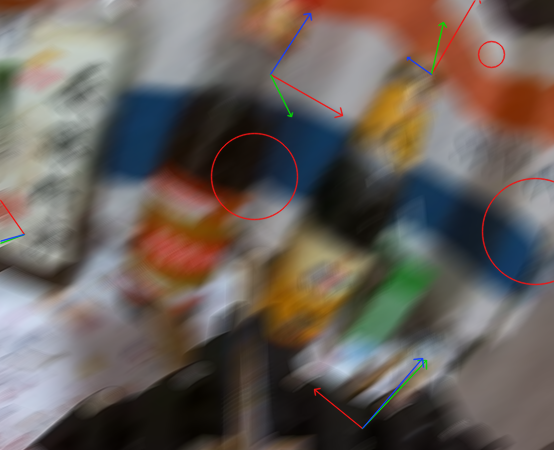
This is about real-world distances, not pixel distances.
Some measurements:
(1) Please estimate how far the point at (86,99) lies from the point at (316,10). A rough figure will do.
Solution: 0.17 m
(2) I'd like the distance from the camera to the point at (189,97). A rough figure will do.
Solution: 0.16 m
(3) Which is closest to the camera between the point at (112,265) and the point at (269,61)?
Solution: The point at (269,61)
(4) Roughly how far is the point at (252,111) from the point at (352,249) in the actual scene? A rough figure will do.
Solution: 0.11 m
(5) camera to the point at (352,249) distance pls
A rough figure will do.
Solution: 0.19 m
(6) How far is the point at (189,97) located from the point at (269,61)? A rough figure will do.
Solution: 0.05 m
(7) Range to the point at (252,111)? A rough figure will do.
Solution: 0.16 m
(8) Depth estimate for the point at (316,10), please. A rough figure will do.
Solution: 0.18 m
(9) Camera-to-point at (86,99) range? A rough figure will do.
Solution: 0.12 m
